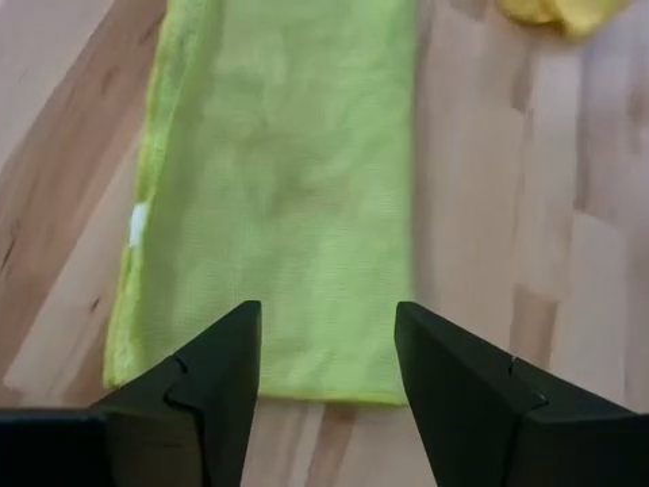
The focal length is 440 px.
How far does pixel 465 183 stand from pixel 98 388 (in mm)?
232

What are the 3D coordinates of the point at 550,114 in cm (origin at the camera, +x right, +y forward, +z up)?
(16.3, 32.8, 9.4)

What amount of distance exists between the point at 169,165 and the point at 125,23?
88 millimetres

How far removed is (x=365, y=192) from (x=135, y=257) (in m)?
0.129

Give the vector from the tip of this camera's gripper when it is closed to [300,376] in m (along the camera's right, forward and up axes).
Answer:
(-0.015, 0.099, -0.044)

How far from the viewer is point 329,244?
0.772 feet

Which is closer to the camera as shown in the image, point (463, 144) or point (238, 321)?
point (238, 321)

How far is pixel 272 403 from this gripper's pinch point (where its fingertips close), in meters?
0.110

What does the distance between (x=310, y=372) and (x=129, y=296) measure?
91 millimetres

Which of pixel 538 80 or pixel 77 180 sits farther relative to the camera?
pixel 538 80

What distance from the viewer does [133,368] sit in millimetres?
179

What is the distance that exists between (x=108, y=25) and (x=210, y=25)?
5.5 centimetres

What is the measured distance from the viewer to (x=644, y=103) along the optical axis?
37.0cm

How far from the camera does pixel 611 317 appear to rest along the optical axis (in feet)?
0.939

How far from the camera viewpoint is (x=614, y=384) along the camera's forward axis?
27.0cm

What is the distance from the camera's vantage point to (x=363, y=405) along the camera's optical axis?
8.47 inches

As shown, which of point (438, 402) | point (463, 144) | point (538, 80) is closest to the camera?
point (438, 402)

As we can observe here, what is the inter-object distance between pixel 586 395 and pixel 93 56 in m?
0.254

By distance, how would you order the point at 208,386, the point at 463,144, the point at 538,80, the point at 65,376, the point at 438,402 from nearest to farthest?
the point at 208,386 < the point at 438,402 < the point at 65,376 < the point at 463,144 < the point at 538,80

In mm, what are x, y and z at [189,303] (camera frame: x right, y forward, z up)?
(-63, 202, -28)

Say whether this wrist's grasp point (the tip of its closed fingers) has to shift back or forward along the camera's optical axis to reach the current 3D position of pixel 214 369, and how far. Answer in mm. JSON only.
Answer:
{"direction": "back", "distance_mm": 43}

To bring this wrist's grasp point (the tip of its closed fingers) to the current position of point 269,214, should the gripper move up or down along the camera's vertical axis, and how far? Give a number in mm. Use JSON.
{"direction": "up", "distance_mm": 35}

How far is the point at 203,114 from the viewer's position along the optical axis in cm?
23.4

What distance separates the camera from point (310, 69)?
26.6cm

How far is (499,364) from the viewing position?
74 mm

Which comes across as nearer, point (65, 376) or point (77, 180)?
point (65, 376)

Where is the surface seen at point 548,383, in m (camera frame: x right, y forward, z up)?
(0.034, 0.068, -0.021)
